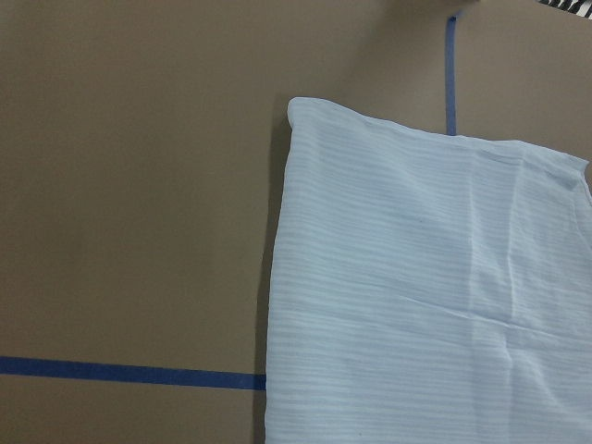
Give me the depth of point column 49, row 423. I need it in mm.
248

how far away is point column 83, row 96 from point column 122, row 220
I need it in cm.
9.6

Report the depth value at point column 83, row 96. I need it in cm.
30.4

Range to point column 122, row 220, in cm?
28.8

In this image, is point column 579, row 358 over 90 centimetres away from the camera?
No.

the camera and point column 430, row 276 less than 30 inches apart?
Yes.

